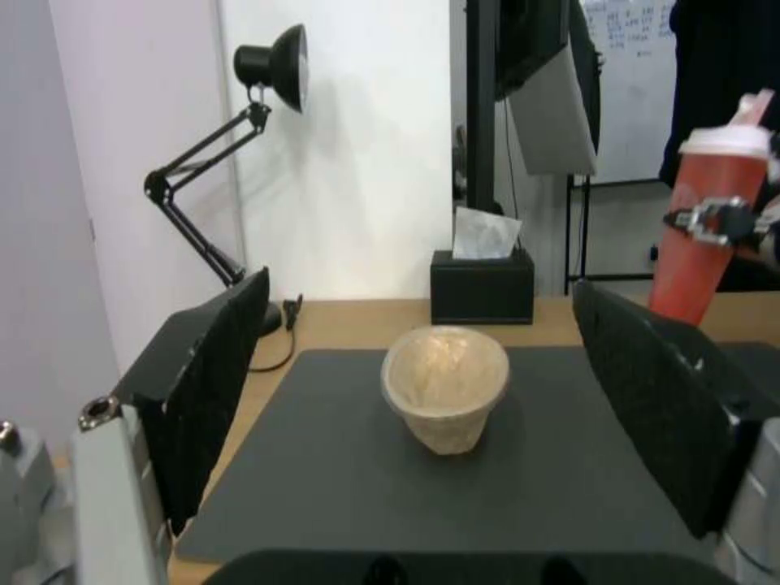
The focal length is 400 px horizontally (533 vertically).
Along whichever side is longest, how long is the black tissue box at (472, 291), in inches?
7.6 in

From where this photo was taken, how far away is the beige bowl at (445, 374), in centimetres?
53.9 cm

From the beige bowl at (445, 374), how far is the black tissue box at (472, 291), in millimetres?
259 mm

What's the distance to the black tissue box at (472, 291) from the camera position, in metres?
0.768 m

